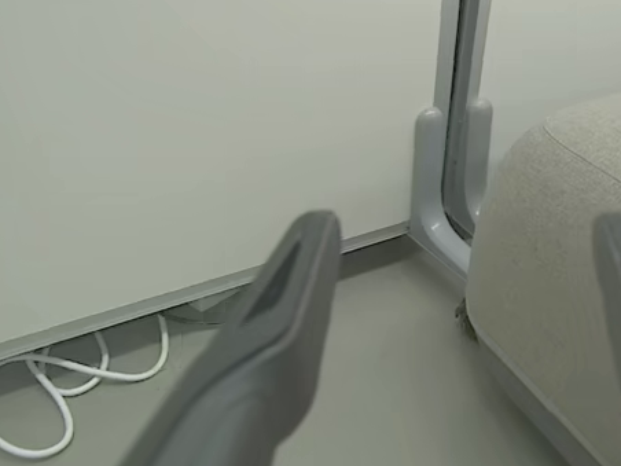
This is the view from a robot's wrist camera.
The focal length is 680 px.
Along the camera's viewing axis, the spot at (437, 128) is 0.834 meters out.
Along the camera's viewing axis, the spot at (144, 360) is 0.821 meters out.
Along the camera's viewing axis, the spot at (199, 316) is 0.871 meters out.
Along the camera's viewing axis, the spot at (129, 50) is 0.646 meters out.
